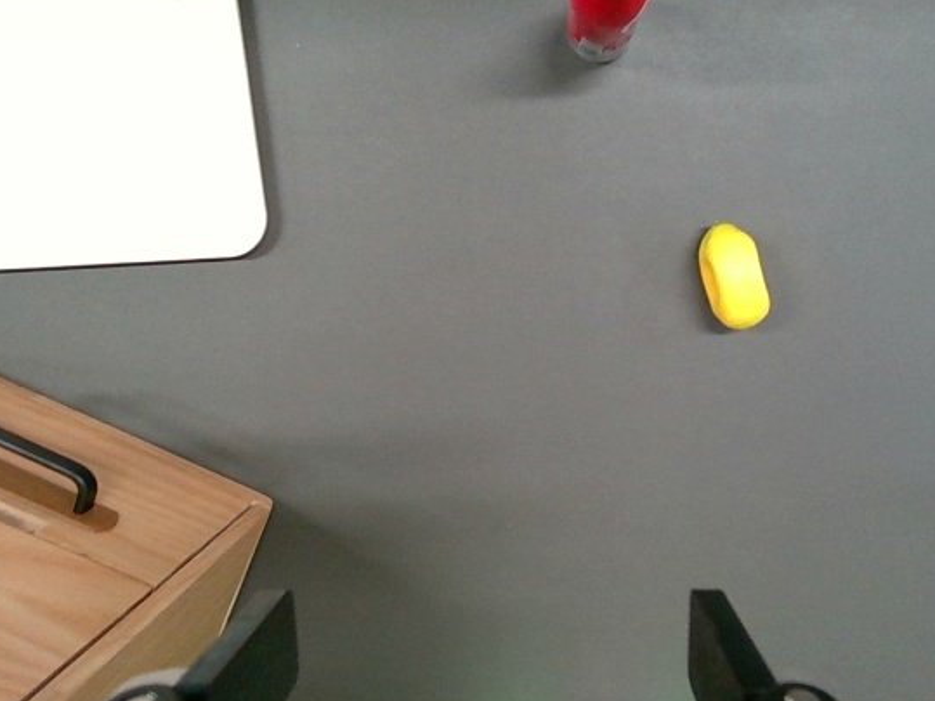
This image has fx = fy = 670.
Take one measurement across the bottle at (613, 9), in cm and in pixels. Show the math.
True size ≈ 4.7 cm
Edge pixels: (569, 9), (642, 9)
Size in pixels = 642 − 569 = 73 px
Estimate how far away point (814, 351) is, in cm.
57.5
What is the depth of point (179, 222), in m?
0.56
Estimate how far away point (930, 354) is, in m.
0.57
